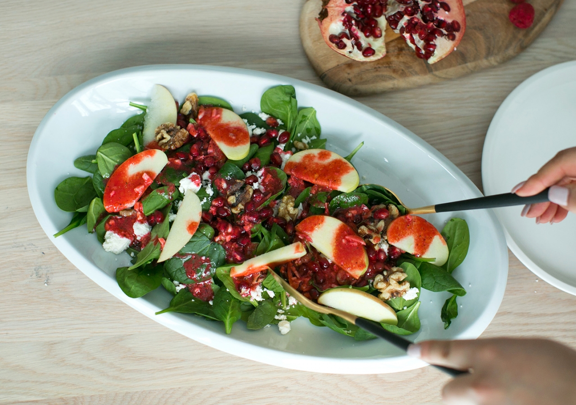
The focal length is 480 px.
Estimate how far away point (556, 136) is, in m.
0.500
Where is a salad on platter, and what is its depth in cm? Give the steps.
Pixel: (255, 217)
Edge pixels: (74, 162), (463, 289)
Size in the image = sqrt((463 - 74)^2 + (289 - 162)^2) = 409 px
Actual size: about 39.1 cm
Depth = focal length * actual size / size in the image = 480 * 39.1 / 409 = 45.9 cm
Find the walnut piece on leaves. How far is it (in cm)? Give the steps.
Pixel: (391, 283)
Edge pixels: (378, 290), (407, 276)
Size in the image = sqrt((407 - 378)^2 + (290 - 276)^2) = 32 px
Actual size: about 3.0 cm
Depth = focal length * actual size / size in the image = 480 * 3.0 / 32 = 45.0 cm
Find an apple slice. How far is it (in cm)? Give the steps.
Pixel: (359, 304)
Edge pixels: (321, 294), (397, 317)
Size in the image = sqrt((397 - 321)^2 + (317 - 294)^2) = 79 px
Actual size: about 7.3 cm
Depth = focal length * actual size / size in the image = 480 * 7.3 / 79 = 44.4 cm
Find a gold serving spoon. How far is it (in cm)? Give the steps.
Pixel: (356, 321)
Edge pixels: (267, 269), (466, 372)
Size in the image = sqrt((466 - 267)^2 + (372 - 269)^2) = 224 px
Actual size: about 17.2 cm
Depth = focal length * actual size / size in the image = 480 * 17.2 / 224 = 36.9 cm
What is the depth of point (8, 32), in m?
0.528
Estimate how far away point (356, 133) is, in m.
0.480
